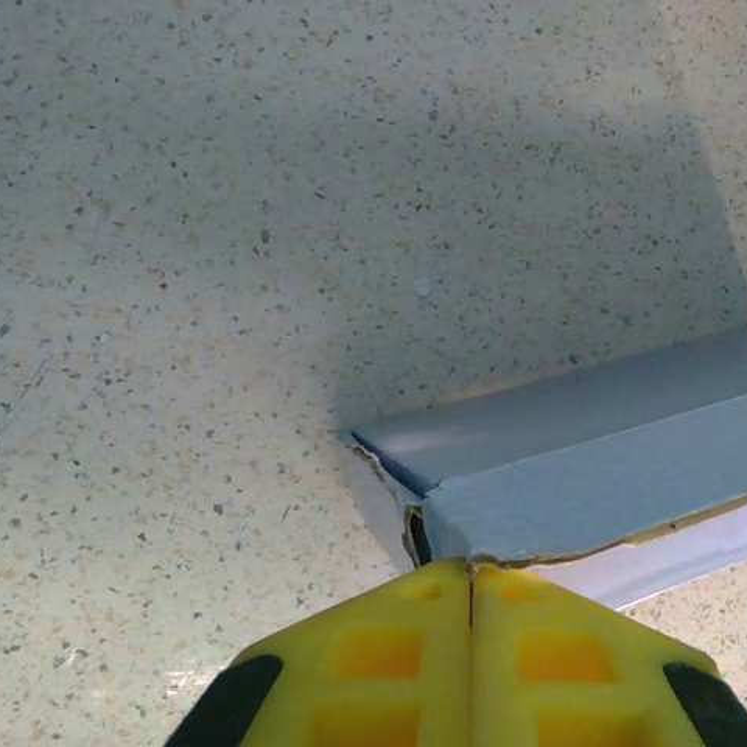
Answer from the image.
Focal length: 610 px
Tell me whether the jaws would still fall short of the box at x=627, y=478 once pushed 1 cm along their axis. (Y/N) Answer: Y
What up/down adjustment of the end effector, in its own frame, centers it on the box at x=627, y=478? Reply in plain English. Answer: From the hand camera's perspective, the box at x=627, y=478 is offset from the gripper centerline by 0.4 cm up.
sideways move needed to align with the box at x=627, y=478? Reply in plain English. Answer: The off-center distance of the box at x=627, y=478 from the gripper centerline is 2.9 cm right.
